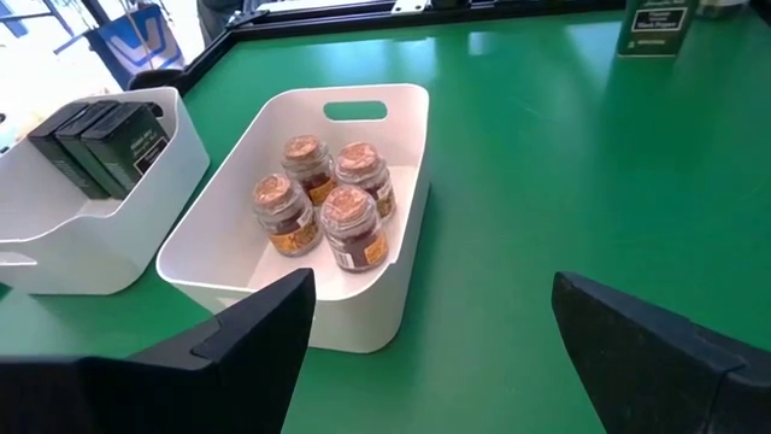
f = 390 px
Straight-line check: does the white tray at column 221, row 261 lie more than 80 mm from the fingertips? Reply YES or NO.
YES
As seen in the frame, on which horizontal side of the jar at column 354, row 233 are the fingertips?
Right
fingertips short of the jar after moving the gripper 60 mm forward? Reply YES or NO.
YES
